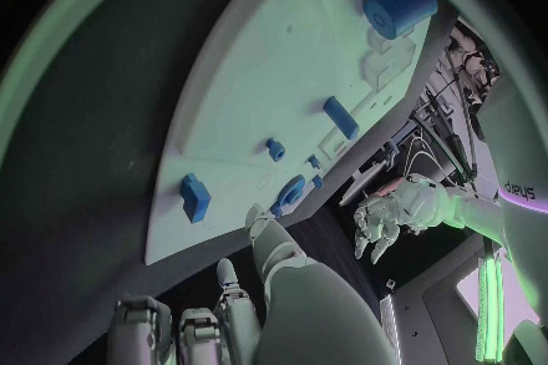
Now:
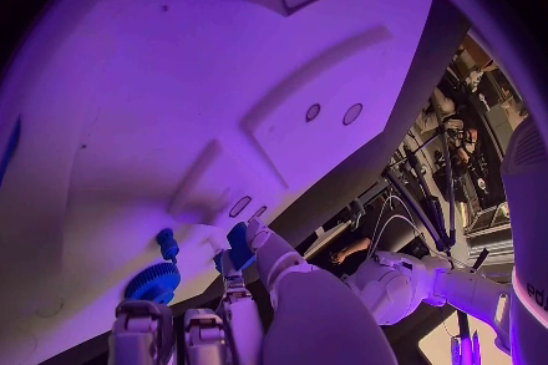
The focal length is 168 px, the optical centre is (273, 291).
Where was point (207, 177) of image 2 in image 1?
[330, 139]
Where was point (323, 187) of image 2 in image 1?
[365, 137]
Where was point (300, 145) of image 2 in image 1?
[359, 122]
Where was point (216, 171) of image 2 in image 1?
[333, 136]
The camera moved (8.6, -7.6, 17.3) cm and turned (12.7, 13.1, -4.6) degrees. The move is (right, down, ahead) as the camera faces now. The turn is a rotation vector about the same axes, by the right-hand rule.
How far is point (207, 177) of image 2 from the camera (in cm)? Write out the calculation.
Match in image 1: (330, 139)
Lens distortion: too large to triangulate
Depth ≈ 8.7 cm
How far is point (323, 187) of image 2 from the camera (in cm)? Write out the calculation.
Match in image 1: (365, 137)
Lens distortion: too large to triangulate
Depth ≈ 24.8 cm
